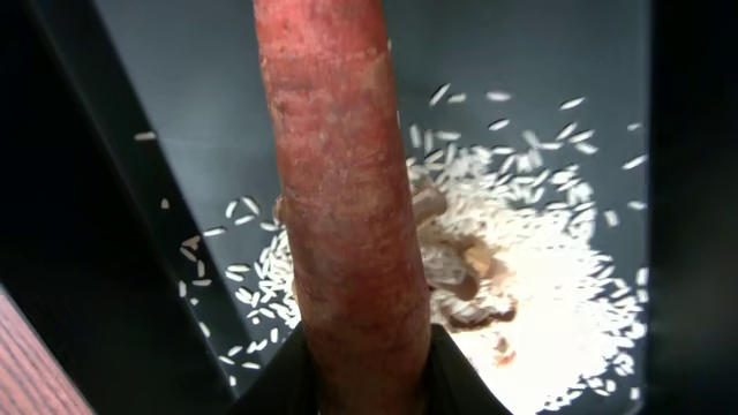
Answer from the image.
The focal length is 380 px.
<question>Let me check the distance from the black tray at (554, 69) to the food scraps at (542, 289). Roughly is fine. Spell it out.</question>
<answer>seven centimetres</answer>
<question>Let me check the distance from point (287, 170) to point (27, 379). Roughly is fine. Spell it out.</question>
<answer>seventeen centimetres</answer>
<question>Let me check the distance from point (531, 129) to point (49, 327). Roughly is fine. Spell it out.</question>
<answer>fourteen centimetres</answer>
